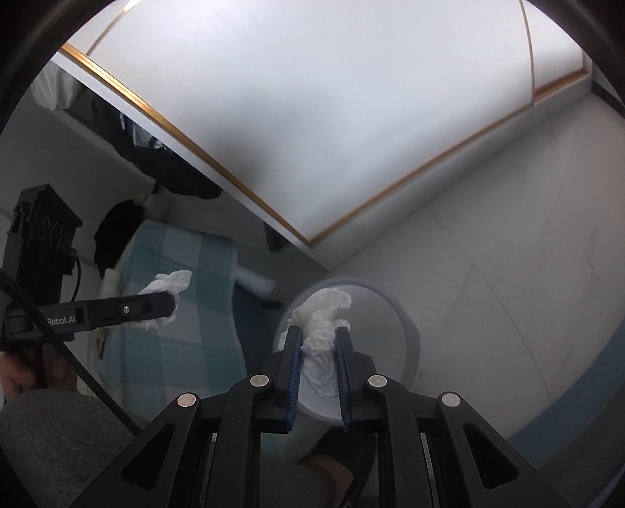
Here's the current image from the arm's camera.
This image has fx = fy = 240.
Does the surface at x=258, y=70 appear deeper in the image than the surface at x=359, y=185? (yes/no)
no
Does the surface at x=181, y=102 appear deeper in the image than the surface at x=200, y=222? (yes/no)
no
Can you tell how far the surface at x=365, y=172 is from the camera, in metres?
0.432 m
How far is the surface at x=496, y=304 from where the picture was taken, in metres?
0.398 m
How far is the surface at x=499, y=122 from where the picture was taken, in metres?
0.399 m
Report the point-to-point distance between the surface at x=258, y=70 and the surface at x=200, y=222. In metres, please.
1.088 m
Judging from the image, how far is the surface at x=499, y=122 from the surface at x=365, y=172, in metres?
0.425 m
